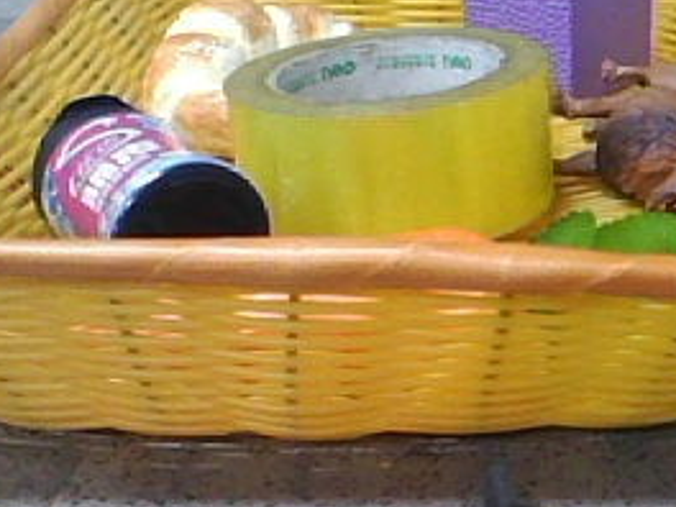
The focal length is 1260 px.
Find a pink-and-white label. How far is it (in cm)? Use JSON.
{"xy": [144, 175], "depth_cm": 34.2}
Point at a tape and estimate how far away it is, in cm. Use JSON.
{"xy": [387, 134], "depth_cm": 38.2}
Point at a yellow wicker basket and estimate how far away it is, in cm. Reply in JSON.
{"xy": [334, 323], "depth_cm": 26.9}
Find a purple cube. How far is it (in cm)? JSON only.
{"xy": [559, 3], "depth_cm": 50.7}
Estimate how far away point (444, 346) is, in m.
0.276
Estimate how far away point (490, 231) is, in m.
0.405
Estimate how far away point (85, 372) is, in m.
0.285
